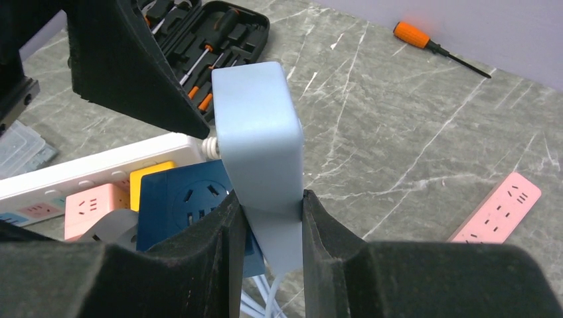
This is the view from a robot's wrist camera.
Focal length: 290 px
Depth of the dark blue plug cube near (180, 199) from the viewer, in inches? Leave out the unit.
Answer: 6.1
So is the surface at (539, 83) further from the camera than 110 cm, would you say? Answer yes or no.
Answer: No.
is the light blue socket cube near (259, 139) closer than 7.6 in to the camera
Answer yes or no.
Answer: Yes.
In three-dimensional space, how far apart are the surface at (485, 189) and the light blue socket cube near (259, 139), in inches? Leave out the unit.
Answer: 17.6
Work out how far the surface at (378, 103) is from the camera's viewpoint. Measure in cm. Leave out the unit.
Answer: 48.3
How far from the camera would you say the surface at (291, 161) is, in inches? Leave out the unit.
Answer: 3.9
